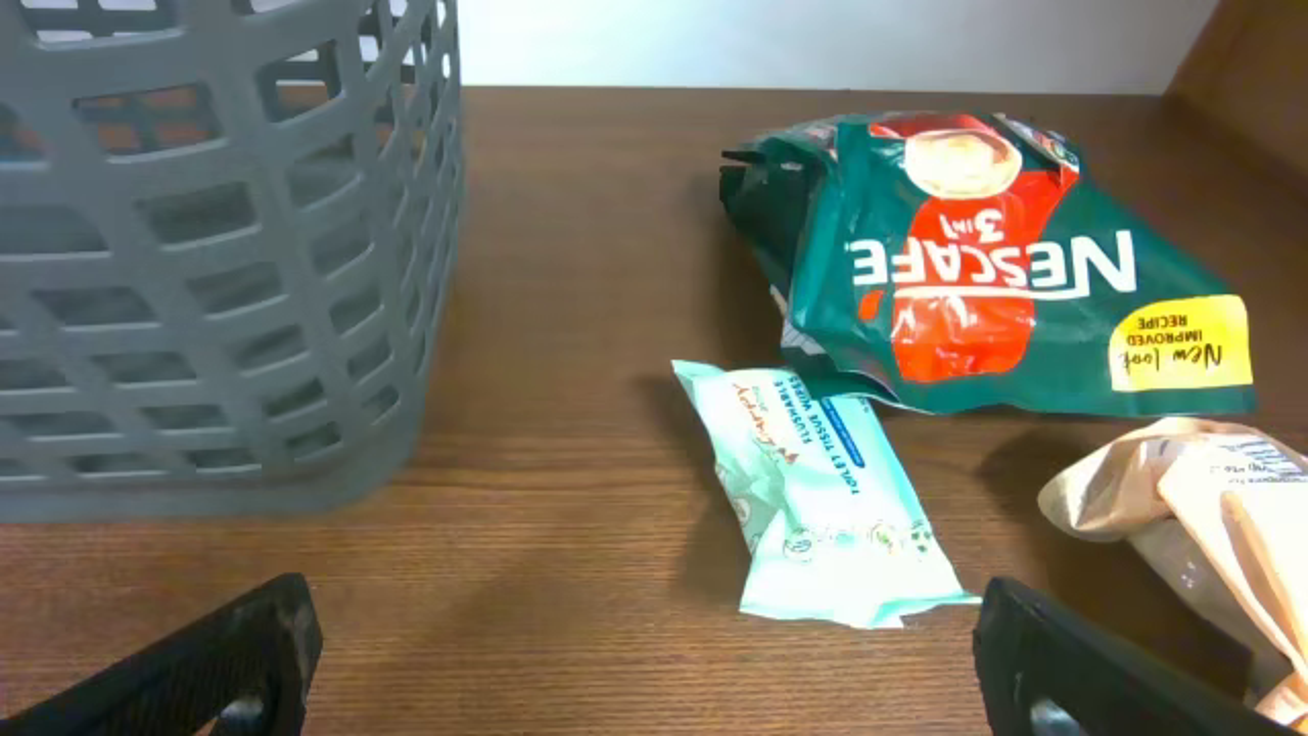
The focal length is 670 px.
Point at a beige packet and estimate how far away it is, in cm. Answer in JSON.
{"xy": [1192, 489], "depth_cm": 21.4}
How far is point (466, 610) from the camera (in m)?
0.23
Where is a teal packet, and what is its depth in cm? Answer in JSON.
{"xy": [851, 569], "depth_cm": 21.1}
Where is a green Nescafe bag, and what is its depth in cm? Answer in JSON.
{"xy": [977, 289], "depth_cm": 28.3}
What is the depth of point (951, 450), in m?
0.29
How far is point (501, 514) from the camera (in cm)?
26.4
